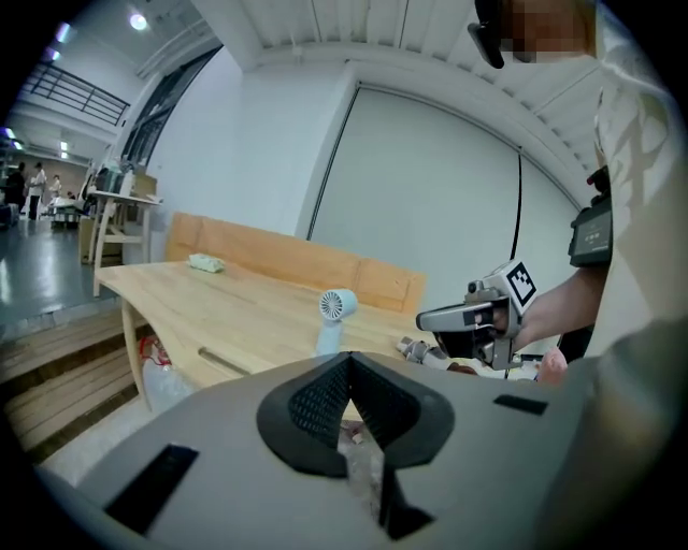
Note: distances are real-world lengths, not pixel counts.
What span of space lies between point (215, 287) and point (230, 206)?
0.78m

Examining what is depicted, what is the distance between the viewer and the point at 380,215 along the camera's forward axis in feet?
3.64

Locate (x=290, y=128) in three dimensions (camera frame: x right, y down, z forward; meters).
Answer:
(-0.399, -1.049, 0.907)

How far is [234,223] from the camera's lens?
3.134 ft

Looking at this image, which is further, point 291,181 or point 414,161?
point 414,161

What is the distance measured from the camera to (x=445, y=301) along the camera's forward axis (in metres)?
1.12

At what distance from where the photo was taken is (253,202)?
0.98m

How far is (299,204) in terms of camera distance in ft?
3.15

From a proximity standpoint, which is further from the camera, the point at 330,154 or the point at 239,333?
the point at 330,154

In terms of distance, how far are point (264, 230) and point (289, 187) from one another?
323 millimetres

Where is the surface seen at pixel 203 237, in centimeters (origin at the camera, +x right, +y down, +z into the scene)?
(-105.1, -26.1, 96.0)

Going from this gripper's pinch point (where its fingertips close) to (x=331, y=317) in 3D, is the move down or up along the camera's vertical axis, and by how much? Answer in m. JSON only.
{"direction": "down", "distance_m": 0.029}

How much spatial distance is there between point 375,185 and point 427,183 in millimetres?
402

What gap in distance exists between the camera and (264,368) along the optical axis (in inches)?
10.62

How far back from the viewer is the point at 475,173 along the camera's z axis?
1021 millimetres

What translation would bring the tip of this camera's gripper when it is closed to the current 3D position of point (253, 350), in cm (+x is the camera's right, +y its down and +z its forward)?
(-21.0, 11.6, 19.6)

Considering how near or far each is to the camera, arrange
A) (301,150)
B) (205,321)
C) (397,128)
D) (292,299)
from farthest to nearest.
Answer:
(397,128), (301,150), (292,299), (205,321)

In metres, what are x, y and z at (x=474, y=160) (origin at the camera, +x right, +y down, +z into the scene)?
(1.109, -0.975, 1.011)

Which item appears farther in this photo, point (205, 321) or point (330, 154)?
point (330, 154)

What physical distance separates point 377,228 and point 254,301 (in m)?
0.91

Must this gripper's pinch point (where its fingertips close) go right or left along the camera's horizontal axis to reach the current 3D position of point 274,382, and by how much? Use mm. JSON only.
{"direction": "left", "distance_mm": 40}

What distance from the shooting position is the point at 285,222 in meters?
0.97

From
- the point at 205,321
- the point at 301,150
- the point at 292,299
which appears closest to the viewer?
the point at 205,321

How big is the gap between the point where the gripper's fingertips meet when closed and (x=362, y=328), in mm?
514

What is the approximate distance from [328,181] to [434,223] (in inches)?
33.54

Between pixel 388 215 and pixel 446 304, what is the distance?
2.642ft

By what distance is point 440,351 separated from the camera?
413 millimetres
